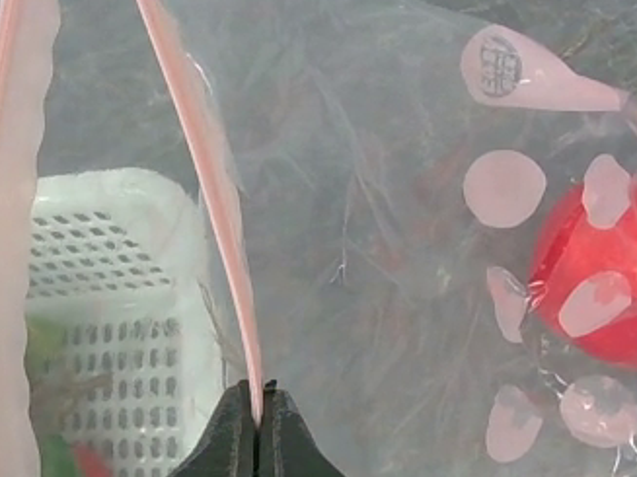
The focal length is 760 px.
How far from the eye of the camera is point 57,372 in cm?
41.2

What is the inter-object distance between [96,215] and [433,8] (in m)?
0.212

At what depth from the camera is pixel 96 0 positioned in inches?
18.60

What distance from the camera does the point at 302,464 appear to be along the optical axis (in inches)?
3.97

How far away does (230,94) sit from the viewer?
1.389 feet

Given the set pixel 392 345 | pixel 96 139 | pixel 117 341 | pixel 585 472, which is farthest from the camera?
pixel 96 139

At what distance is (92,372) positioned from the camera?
40.8cm

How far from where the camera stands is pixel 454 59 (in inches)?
16.02

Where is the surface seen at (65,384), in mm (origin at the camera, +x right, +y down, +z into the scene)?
(-141, 81, 410)

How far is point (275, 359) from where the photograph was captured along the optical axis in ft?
1.212

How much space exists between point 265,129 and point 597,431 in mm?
223

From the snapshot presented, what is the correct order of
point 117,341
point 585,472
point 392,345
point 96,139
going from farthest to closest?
1. point 96,139
2. point 117,341
3. point 392,345
4. point 585,472

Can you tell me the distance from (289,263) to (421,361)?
8.2 centimetres

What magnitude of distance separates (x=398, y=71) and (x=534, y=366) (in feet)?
0.552

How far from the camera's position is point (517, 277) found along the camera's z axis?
0.367 metres

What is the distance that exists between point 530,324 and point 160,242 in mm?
175

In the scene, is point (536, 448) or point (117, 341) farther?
point (117, 341)

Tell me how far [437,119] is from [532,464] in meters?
0.176

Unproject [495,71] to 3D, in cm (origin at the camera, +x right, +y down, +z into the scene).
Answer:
(8.9, -8.4, 39.9)

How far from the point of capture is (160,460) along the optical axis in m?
0.386

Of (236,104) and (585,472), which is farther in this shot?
(236,104)

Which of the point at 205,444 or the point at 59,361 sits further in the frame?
the point at 59,361

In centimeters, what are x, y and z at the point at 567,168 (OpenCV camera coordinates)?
(11.9, -3.3, 37.6)
